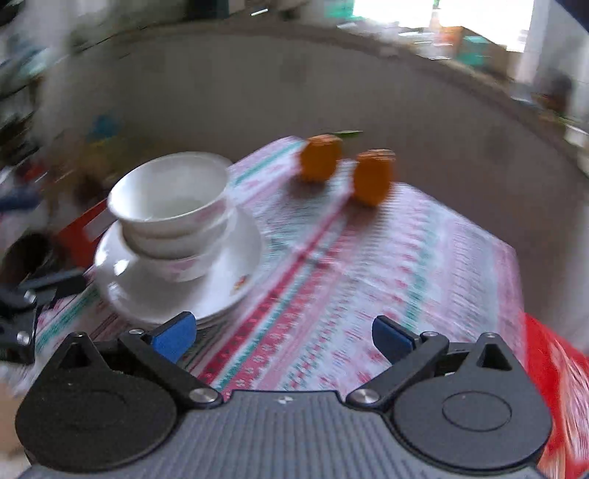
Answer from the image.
The range from the camera to the surface at [161, 363] is 0.07 metres.
The range from the camera to the surface at [508, 157] is 0.71 metres.
The range from the camera to the surface at [174, 54] is 1.04 metres.
The range from the camera to the surface at [169, 210] is 0.24 metres.
The range from the camera to the surface at [411, 405] is 0.05 metres.
The range from the camera to the surface at [86, 290] is 0.25 metres.
Seen from the camera, the surface at [313, 439] lies at a depth of 0.04 metres.
